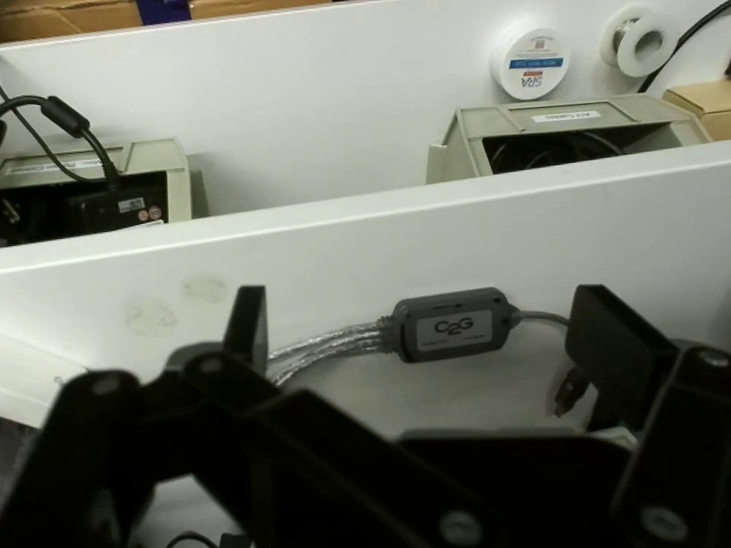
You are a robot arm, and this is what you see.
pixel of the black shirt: Not found
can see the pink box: False
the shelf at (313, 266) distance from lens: 24 centimetres
